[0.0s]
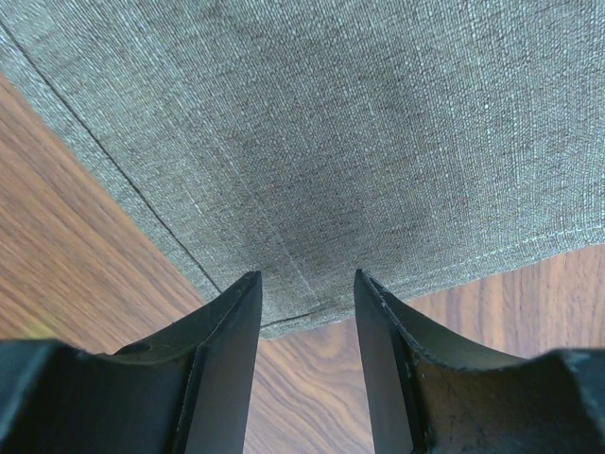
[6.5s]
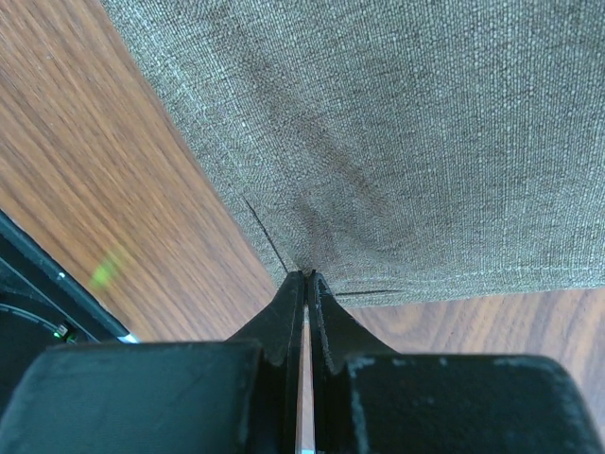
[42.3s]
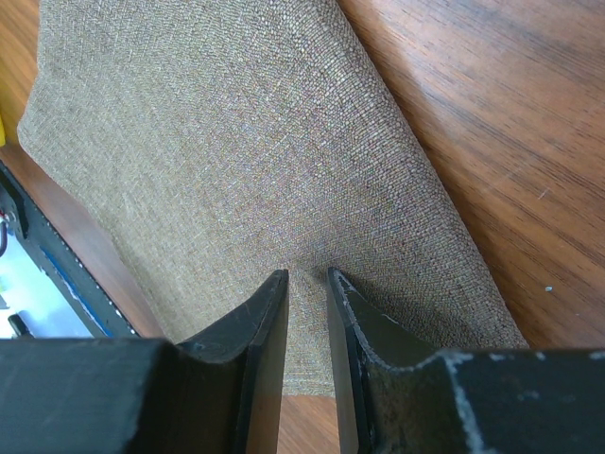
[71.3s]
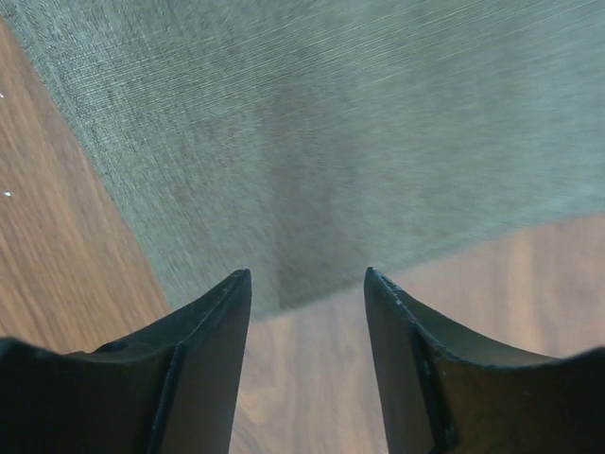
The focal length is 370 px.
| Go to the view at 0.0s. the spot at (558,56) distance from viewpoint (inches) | 4.4 |
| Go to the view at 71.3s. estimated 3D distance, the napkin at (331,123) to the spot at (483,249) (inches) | 4.2 |
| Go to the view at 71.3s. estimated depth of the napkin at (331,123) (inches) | 6.9 |
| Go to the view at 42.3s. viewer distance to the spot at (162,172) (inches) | 7.8 |
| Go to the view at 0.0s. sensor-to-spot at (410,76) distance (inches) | 4.5 |
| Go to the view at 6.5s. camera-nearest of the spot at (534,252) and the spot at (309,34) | spot at (309,34) |
